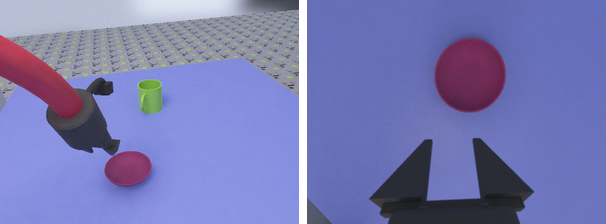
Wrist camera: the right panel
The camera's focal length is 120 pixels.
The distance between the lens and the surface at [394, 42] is 20 cm.
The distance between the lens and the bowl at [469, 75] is 21 cm.
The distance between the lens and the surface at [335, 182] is 27 cm.
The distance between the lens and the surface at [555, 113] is 24 cm.
